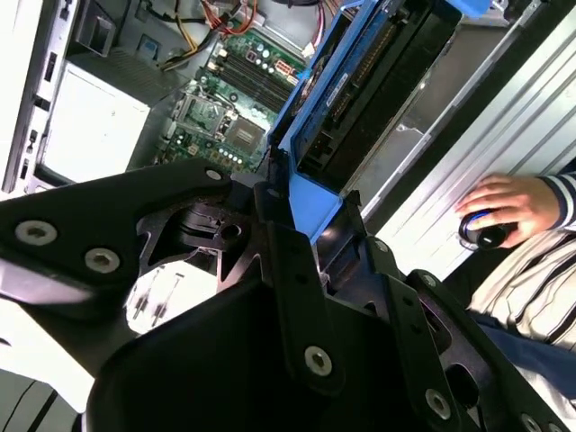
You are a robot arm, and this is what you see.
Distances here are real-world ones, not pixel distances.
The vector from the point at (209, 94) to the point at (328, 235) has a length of 36.5 cm.
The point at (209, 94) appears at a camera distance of 45.1 cm.
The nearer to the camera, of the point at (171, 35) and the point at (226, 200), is the point at (226, 200).
